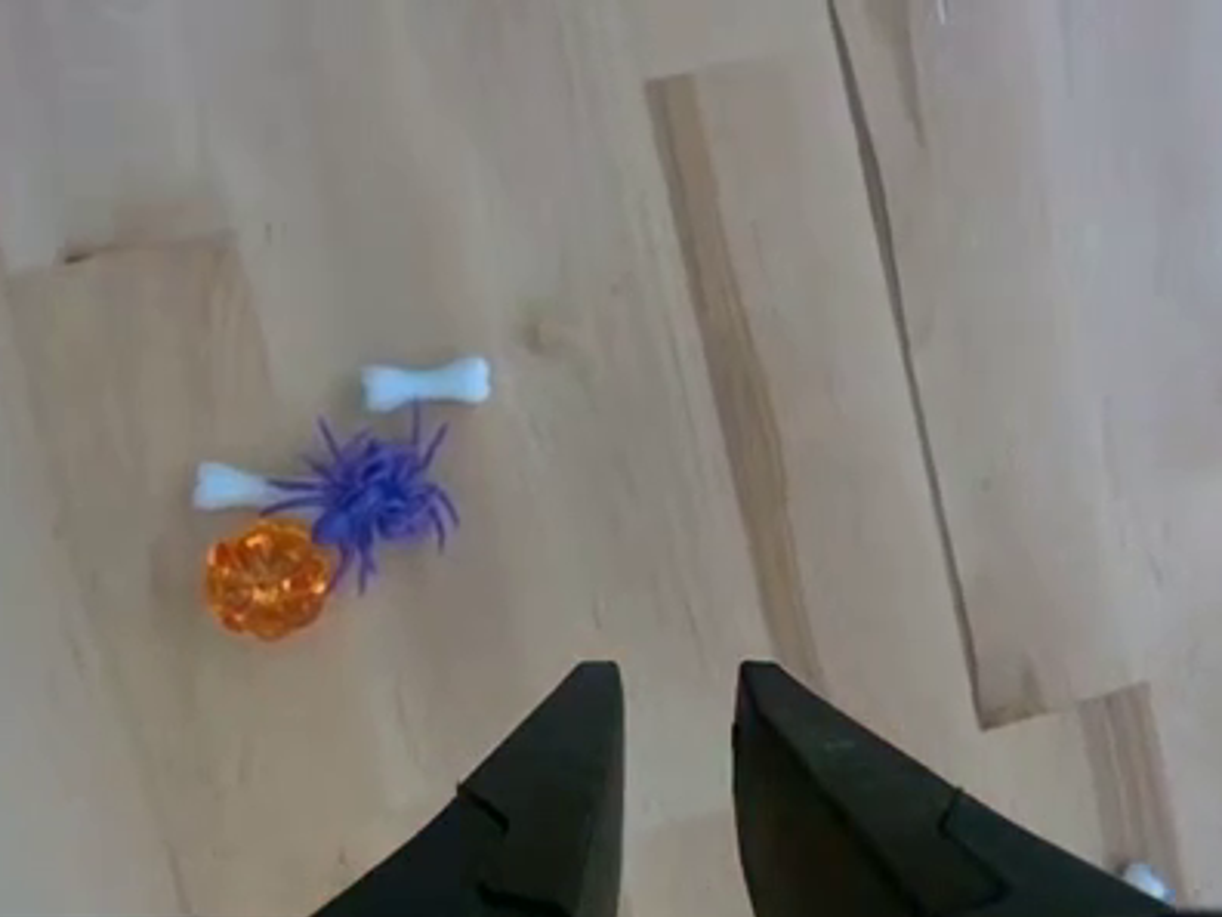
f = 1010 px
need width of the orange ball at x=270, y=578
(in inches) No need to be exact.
roughly 1 in
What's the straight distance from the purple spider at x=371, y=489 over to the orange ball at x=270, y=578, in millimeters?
roughly 26 mm
